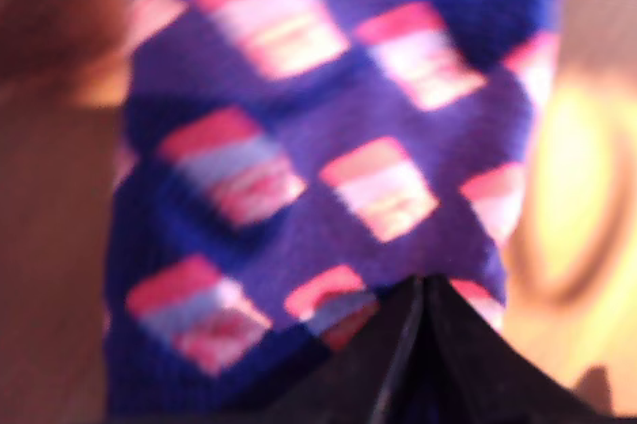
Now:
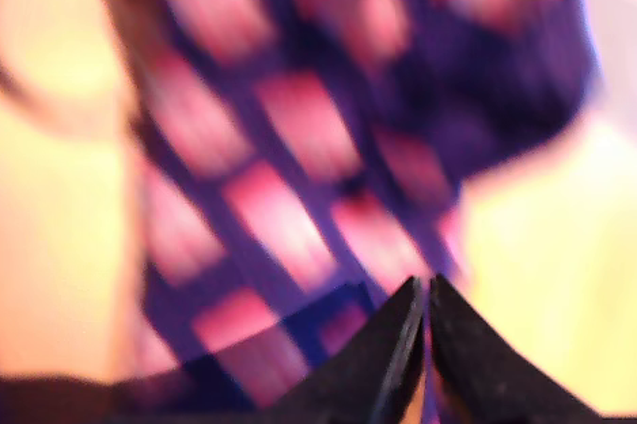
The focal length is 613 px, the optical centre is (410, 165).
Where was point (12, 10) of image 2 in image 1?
out of view
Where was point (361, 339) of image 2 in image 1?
on the gripper
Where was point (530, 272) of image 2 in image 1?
[580, 240]
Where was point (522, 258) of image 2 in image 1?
[568, 222]
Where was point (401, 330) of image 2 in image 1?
on the gripper
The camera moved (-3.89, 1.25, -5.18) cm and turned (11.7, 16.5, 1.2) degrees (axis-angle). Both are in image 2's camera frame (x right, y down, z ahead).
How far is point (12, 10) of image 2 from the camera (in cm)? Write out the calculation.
Match in image 1: out of view, so can't triangulate
Estimated depth ≈ 13.1 cm
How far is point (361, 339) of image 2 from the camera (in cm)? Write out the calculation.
Match in image 1: it moves with the camera, so can't triangulate
Estimated depth ≈ 10.1 cm
